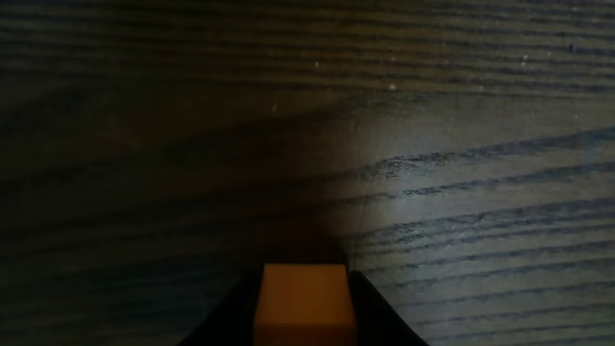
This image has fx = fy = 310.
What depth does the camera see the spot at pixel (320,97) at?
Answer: The depth is 8.6 centimetres.
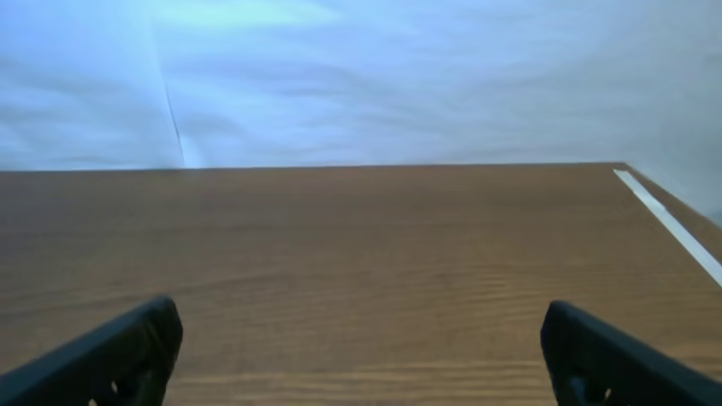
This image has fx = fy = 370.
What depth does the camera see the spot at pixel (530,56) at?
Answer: The depth is 58.3 centimetres.
